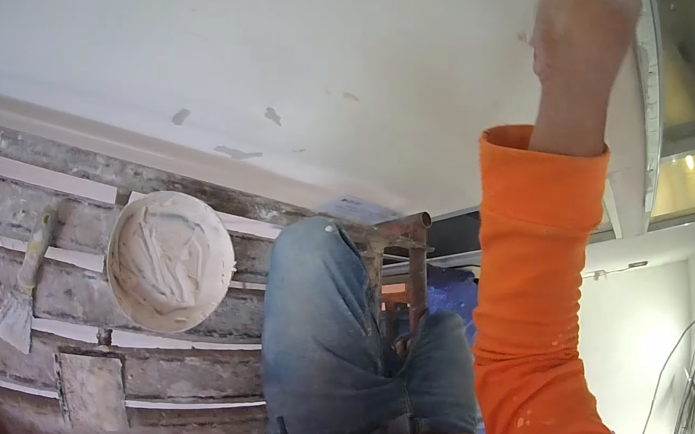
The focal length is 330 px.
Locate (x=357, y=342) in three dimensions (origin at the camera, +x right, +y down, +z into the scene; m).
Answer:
(0.011, 0.164, 0.412)

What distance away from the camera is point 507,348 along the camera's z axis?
0.233 meters

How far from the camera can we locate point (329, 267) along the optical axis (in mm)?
422

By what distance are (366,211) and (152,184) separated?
607 mm

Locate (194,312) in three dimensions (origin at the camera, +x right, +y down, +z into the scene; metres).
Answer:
(-0.213, 0.127, 0.405)

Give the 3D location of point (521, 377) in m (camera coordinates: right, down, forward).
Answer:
(0.137, 0.129, 0.214)

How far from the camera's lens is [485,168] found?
0.213 m

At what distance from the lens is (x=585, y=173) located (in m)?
0.162

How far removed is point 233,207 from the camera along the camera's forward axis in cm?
49.9

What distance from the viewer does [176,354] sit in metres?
0.407

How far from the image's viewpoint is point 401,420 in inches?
15.78

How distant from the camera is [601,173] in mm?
158

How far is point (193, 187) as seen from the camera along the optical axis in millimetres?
456
